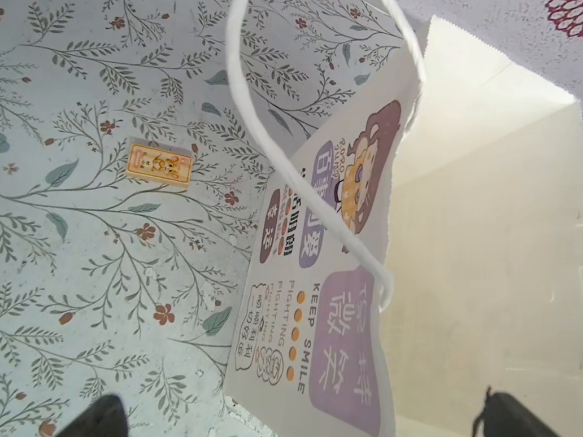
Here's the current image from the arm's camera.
**Distance from camera: which is greater, the point at (277, 388) or the point at (508, 82)? Tell me briefly.**
The point at (277, 388) lies farther out.

**Distance from camera: which is greater, the point at (351, 9) or the point at (118, 19)? Tell me briefly.**
The point at (351, 9) lies farther out.

**Distance from camera: which is greater, the point at (544, 342) or the point at (333, 144)? Tell me briefly.**
The point at (333, 144) lies farther out.

**distance camera the point at (149, 287)
Tell me briefly.**
The camera is 37.5 centimeters from the point at (149, 287).

**Can you measure the point at (351, 9) to the point at (118, 19)? Tell me briefly.**
About 30.8 centimeters.

